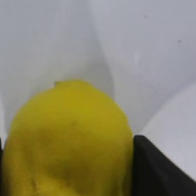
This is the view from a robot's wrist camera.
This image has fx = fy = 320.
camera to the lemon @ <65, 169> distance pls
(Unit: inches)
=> 3.9
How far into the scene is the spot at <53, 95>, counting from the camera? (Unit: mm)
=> 112
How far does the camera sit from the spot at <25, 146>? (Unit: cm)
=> 10.2
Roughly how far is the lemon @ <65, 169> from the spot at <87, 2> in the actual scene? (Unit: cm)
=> 6.4
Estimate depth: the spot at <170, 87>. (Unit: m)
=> 0.136
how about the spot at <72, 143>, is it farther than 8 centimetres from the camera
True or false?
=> true
